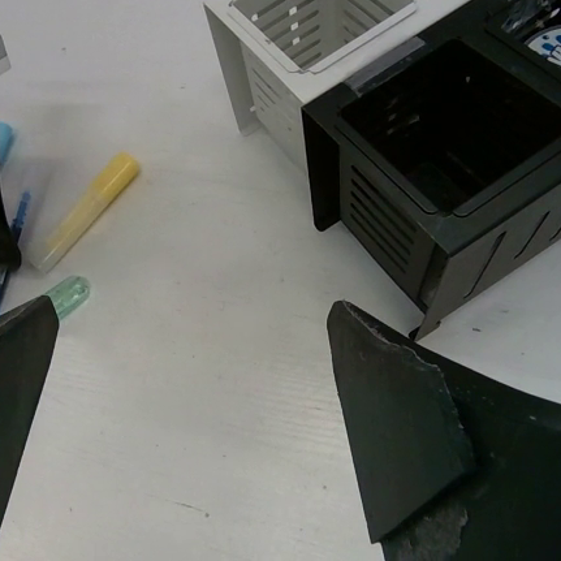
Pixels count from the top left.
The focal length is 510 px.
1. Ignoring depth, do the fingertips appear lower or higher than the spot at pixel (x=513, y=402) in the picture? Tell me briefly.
The fingertips are higher in the picture.
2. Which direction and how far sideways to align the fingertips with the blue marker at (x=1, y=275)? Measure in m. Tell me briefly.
For the blue marker at (x=1, y=275): 0.165 m left.
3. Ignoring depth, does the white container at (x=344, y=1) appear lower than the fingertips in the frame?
No.
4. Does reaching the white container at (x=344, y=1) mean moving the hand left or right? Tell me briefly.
Confirmed: right.
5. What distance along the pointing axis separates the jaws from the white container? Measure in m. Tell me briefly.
0.257 m in the pointing direction.
